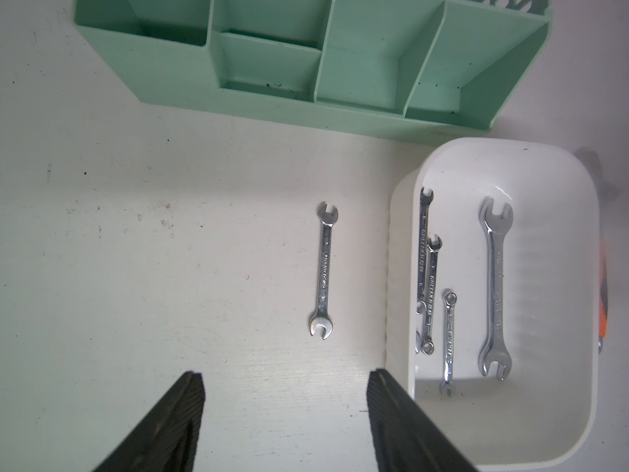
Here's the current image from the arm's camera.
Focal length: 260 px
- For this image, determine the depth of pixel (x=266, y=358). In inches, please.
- 10.0 inches, roughly.
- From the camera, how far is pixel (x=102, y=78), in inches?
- Estimated at 8.9 inches.
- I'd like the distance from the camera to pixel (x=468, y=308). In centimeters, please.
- Roughly 29.4 centimeters from the viewpoint.
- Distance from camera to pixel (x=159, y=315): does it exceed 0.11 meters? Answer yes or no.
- yes
